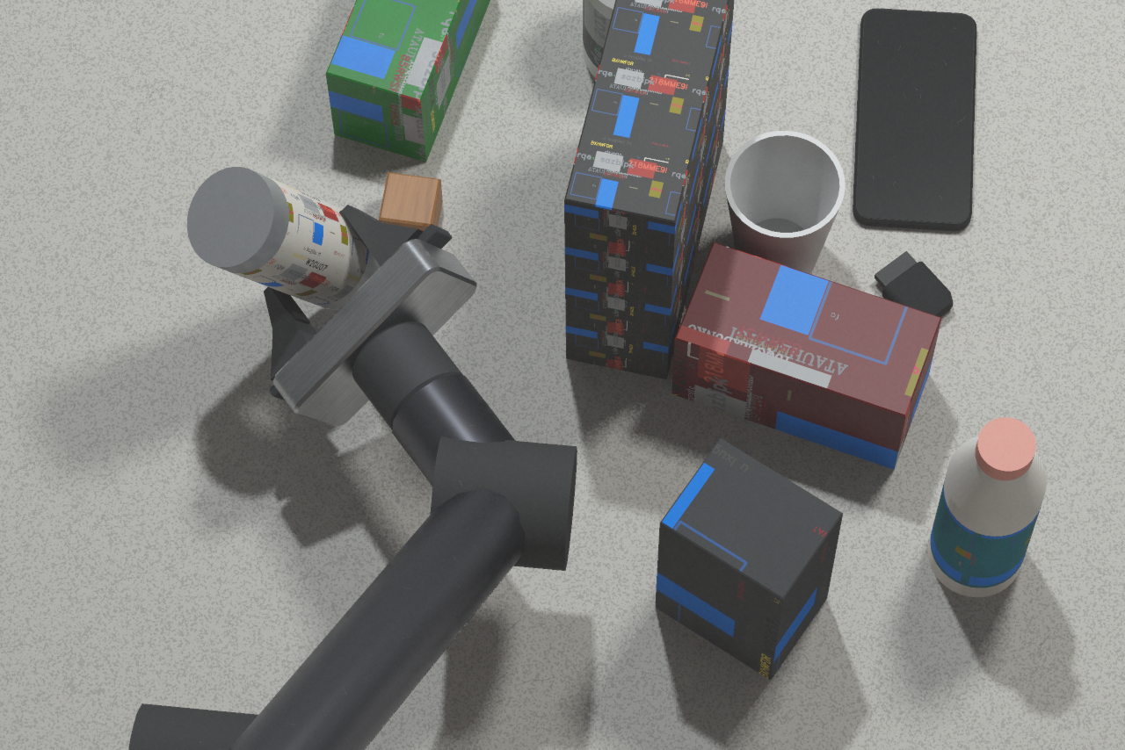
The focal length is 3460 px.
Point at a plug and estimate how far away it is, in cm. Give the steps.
Position in the image: (914, 285)
Endpoints: (888, 264), (939, 316)
Apparent size = sqrt((939 - 888)^2 + (316 - 264)^2) = 73 px
True size ≈ 4.3 cm
Depth = focal length * true size / apparent size = 3460 * 4.3 / 73 = 203.8 cm
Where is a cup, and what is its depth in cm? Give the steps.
Position in the image: (784, 198)
Endpoints: (760, 256), (801, 134)
Apparent size = sqrt((801 - 760)^2 + (256 - 134)^2) = 129 px
True size ≈ 7.2 cm
Depth = focal length * true size / apparent size = 3460 * 7.2 / 129 = 193.1 cm
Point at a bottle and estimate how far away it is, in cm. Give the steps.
Position in the image: (278, 237)
Endpoints: (264, 284), (303, 192)
Apparent size = sqrt((303 - 264)^2 + (284 - 192)^2) = 100 px
True size ≈ 5.3 cm
Depth = focal length * true size / apparent size = 3460 * 5.3 / 100 = 183.4 cm
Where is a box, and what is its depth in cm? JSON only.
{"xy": [644, 180], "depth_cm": 178.5}
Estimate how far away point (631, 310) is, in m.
1.885
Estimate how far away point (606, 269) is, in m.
1.845
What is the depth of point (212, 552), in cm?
191.9
